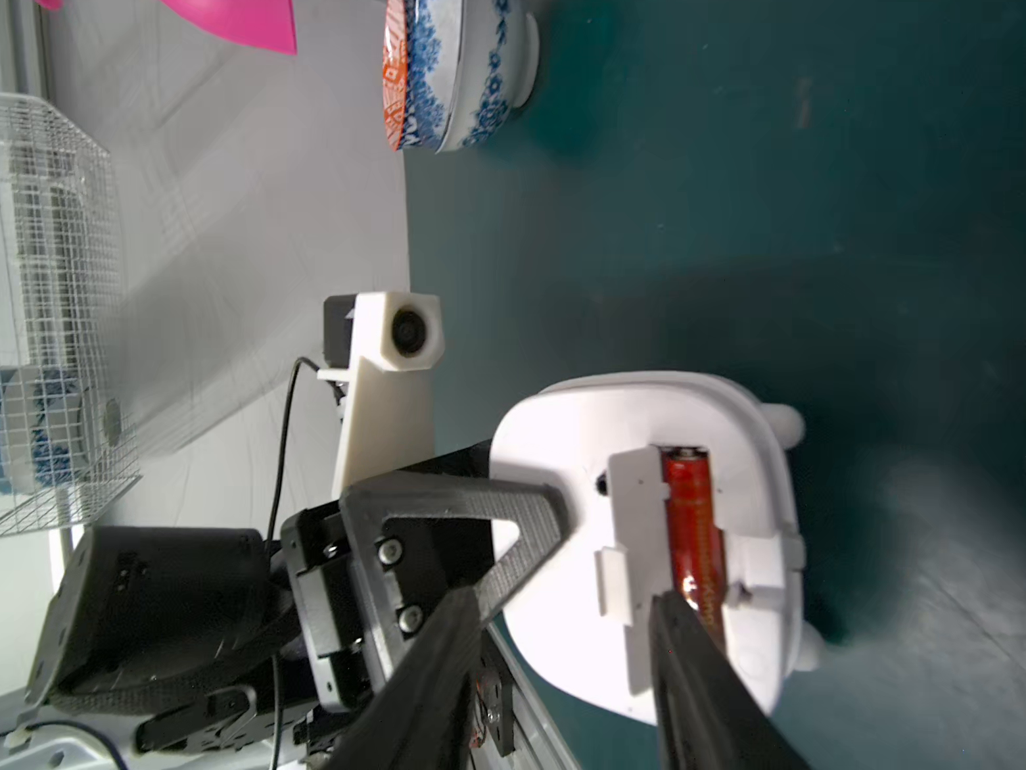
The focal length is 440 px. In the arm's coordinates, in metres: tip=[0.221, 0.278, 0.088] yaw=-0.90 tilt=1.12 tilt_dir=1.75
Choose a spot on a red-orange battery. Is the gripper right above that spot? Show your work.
Red-orange battery: pixel (699, 577)
Going straight down, the gripper lands at: (624, 607)
Offset right in the picture ≈ 0.006 m
Offset up in the picture ≈ 0.006 m
Picture right, in the arm's axes = (cos(yaw), sin(yaw)) = (cos(-0.90), sin(-0.90)) = (0.622, -0.783)
Picture up, in the arm's axes = (-sin(yaw), cos(yaw)) = (0.783, 0.622)
Move = offset right × picture right + offset up × picture up = 0.006 × (0.622, -0.783) + 0.006 × (0.783, 0.622) = (0.008, -0.001) m
Target = tip + move = (0.221, 0.278) + (0.008, -0.001) = (0.229, 0.277) m
Length of the move = √(0.008² + (-0.001)²) = 0.008 m
Lined up (within 0.02 m)? 0.008 < 0.02, so yes
